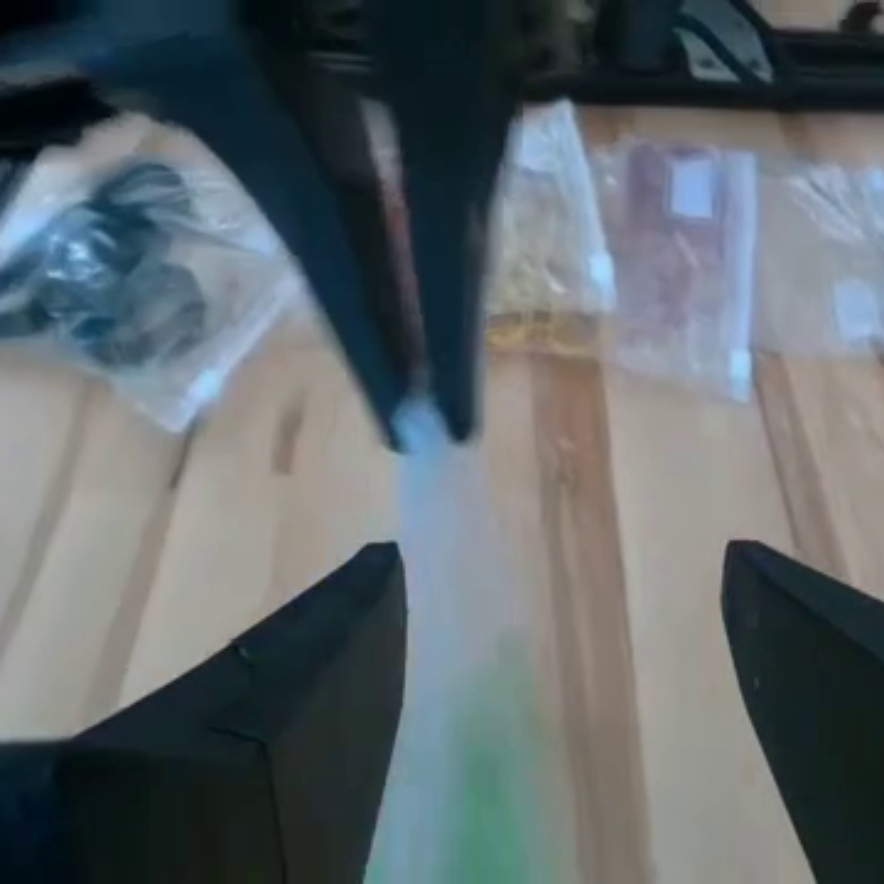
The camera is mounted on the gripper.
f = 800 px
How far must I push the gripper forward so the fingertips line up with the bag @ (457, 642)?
Approx. 15.1cm.
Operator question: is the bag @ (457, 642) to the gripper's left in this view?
Yes.
